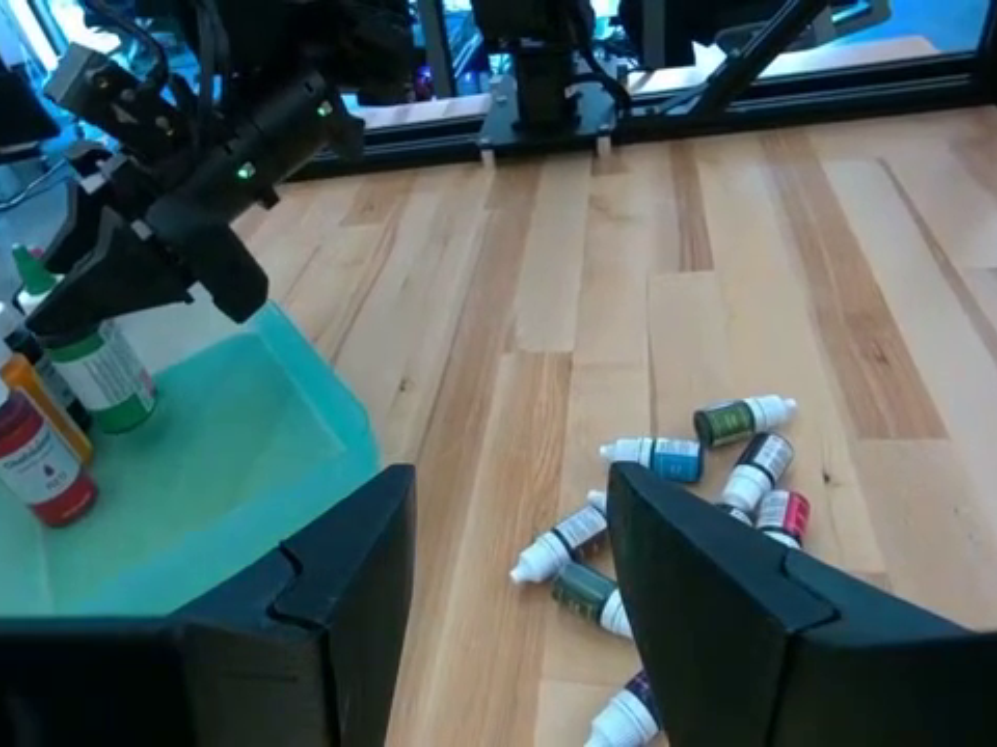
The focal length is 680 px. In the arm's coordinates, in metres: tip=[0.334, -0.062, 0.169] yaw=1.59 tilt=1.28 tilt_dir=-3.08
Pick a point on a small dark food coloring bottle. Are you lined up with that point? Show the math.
Small dark food coloring bottle: pixel (586, 592)
Spot straight below the gripper: below the image
Error right in the image: about 0.019 m
Error up in the image: about 0.088 m
Image right, in the arm's axes = (cos(yaw), sin(yaw)) = (cos(1.59), sin(1.59)) = (-0.019, 1.000)
Image up, in the arm's axes = (-sin(yaw), cos(yaw)) = (-1.000, -0.019)
Move = error right * image right + error up * image up = 0.019 * (-0.019, 1.000) + 0.088 * (-1.000, -0.019) = (-0.088, 0.017) m
Target = tip + move = (0.334, -0.062) + (-0.088, 0.017) = (0.246, -0.045) m
Distance to move = sqrt((-0.088)^2 + 0.017^2) = 0.090 m
Lined up (within 0.02 m)? 0.090 >= 0.02, so no
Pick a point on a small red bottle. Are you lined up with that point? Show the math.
Small red bottle: pixel (5, 428)
Spot straight below the gripper: below the image
Error right in the image: about -0.257 m
Error up in the image: about 0.177 m
Image right, in the arm's axes = (cos(yaw), sin(yaw)) = (cos(1.59), sin(1.59)) = (-0.019, 1.000)
Image up, in the arm's axes = (-sin(yaw), cos(yaw)) = (-1.000, -0.019)
Move = error right * image right + error up * image up = -0.257 * (-0.019, 1.000) + 0.177 * (-1.000, -0.019) = (-0.172, -0.260) m
Target = tip + move = (0.334, -0.062) + (-0.172, -0.260) = (0.162, -0.322) m
Distance to move = sqrt((-0.172)^2 + (-0.260)^2) = 0.312 m
Lined up (within 0.02 m)? 0.312 >= 0.02, so no
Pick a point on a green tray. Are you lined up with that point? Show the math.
Green tray: pixel (250, 453)
Spot straight below the gripper: below the image
Error right in the image: about -0.159 m
Error up in the image: about 0.213 m
Image right, in the arm's axes = (cos(yaw), sin(yaw)) = (cos(1.59), sin(1.59)) = (-0.019, 1.000)
Image up, in the arm's axes = (-sin(yaw), cos(yaw)) = (-1.000, -0.019)
Move = error right * image right + error up * image up = -0.159 * (-0.019, 1.000) + 0.213 * (-1.000, -0.019) = (-0.210, -0.163) m
Target = tip + move = (0.334, -0.062) + (-0.210, -0.163) = (0.124, -0.225) m
Distance to move = sqrt((-0.210)^2 + (-0.163)^2) = 0.266 m
Lined up (within 0.02 m)? 0.266 >= 0.02, so no
